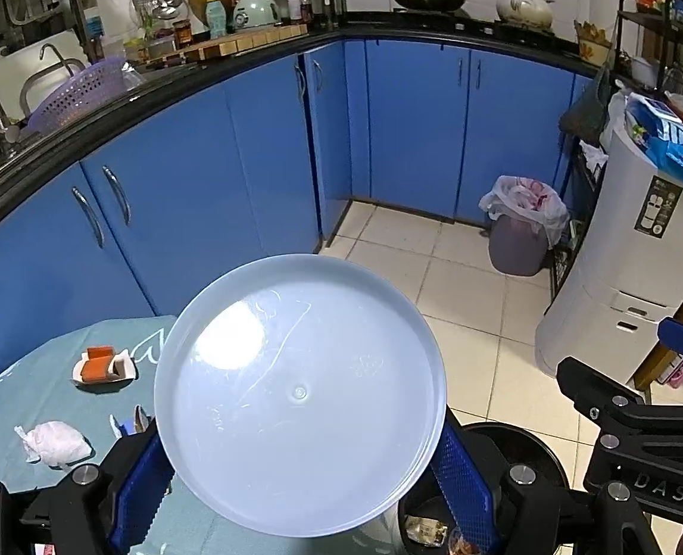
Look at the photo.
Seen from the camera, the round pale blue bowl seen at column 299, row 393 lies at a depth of 0.093 meters.
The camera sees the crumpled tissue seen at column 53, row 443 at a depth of 0.233 meters.
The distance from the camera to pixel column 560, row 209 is 1.107 meters.
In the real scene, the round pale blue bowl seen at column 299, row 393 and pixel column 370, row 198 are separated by 1.576 meters, point to point.
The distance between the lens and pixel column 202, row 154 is 0.678 meters.
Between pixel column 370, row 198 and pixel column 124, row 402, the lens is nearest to pixel column 124, row 402.
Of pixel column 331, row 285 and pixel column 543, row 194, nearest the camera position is pixel column 331, row 285.
